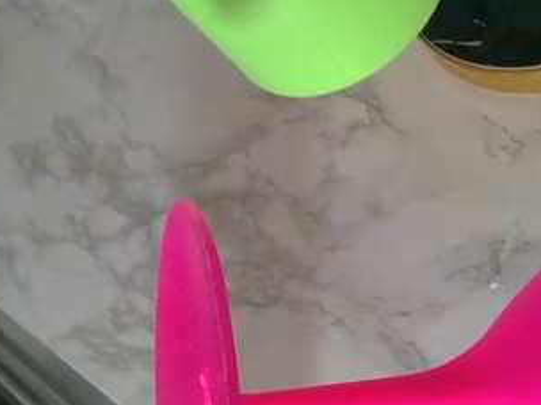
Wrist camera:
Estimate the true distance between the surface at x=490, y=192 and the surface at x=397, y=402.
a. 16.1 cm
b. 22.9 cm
b.
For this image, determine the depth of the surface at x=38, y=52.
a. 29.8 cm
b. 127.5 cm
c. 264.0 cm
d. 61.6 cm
d.
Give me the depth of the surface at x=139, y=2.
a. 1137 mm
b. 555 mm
b.
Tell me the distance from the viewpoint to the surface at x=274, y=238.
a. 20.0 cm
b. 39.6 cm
b.
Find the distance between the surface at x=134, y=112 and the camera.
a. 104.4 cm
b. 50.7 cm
b.
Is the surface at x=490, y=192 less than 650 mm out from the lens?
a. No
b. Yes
b.
